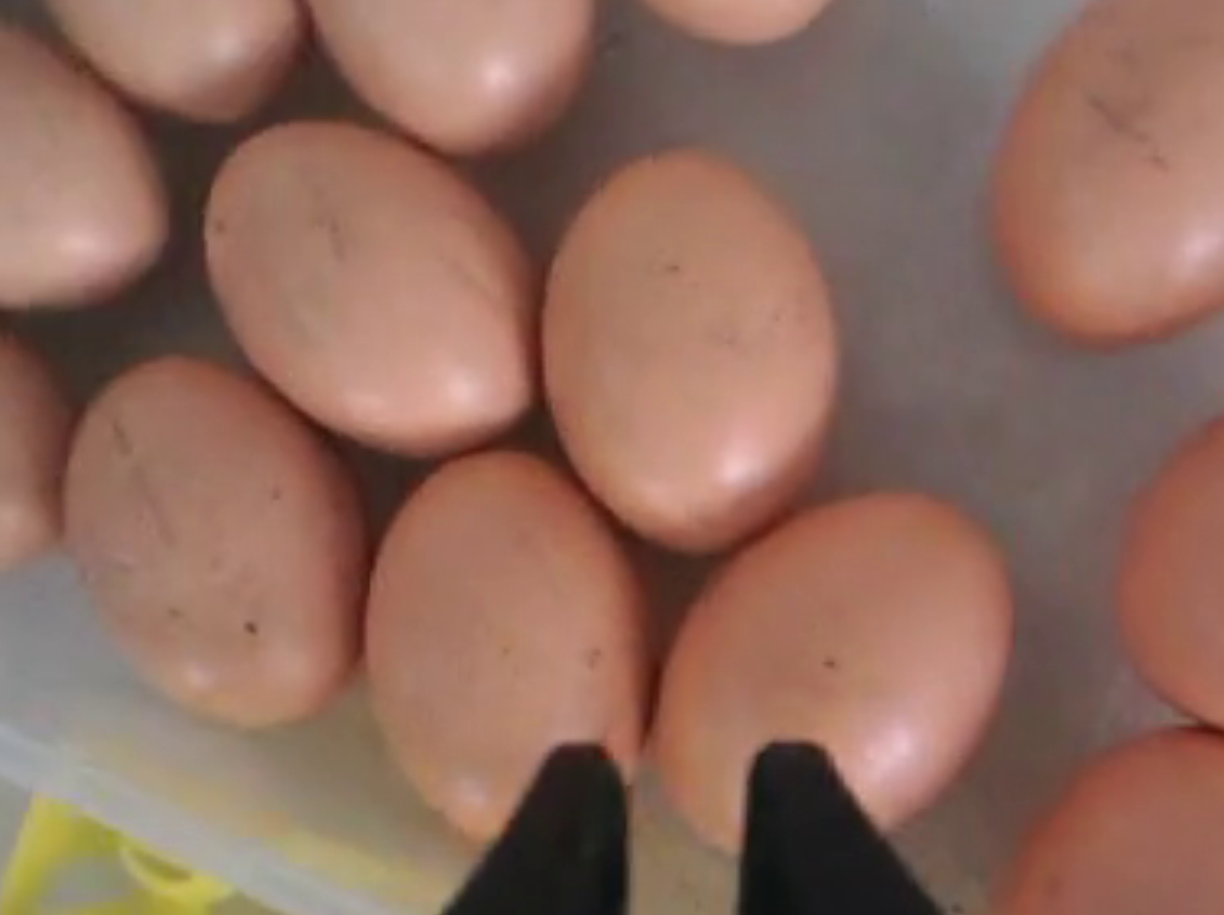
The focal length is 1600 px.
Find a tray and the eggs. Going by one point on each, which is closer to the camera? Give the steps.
Tray: pixel (105, 858), depth ≈ 24.0 cm
Eggs: pixel (689, 348), depth ≈ 20.9 cm
Depths: 20.9 < 24.0
Closer: eggs
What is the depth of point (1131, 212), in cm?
20.7
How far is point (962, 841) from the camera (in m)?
0.251
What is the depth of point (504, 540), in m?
0.222
